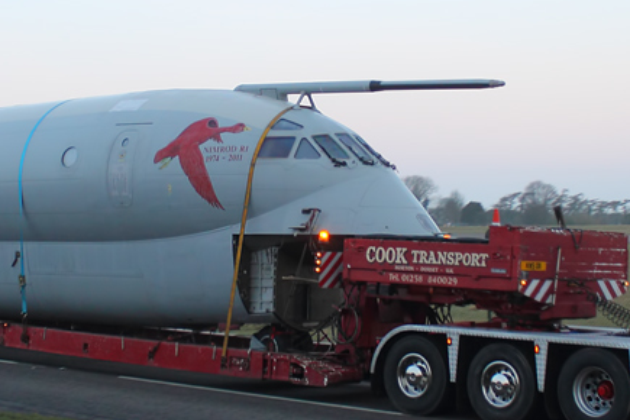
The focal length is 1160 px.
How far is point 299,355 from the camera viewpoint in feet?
50.6

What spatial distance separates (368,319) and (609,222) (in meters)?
5.61

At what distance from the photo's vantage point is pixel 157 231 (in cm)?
1661

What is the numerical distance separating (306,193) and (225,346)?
234 centimetres

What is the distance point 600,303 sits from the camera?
1468 centimetres

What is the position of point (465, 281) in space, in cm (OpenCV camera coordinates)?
(178, 85, 1380)

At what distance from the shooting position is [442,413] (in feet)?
46.5

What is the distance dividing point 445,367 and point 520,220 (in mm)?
2198

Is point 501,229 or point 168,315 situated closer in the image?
point 501,229

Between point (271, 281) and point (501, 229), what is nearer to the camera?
point (501, 229)

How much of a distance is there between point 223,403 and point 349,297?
6.99 ft

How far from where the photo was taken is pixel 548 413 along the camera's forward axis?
526 inches

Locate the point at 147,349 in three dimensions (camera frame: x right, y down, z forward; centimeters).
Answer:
(-240, 200, 1654)

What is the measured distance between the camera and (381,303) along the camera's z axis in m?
15.1

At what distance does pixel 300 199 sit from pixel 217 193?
120 centimetres

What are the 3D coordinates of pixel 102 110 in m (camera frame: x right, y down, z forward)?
(-3.29, -1.53, 17.90)

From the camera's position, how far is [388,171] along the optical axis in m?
16.5

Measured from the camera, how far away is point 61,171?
1755 centimetres

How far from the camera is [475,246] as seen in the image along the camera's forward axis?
1369 centimetres

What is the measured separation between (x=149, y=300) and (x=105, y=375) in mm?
1496

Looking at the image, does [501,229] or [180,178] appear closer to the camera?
[501,229]
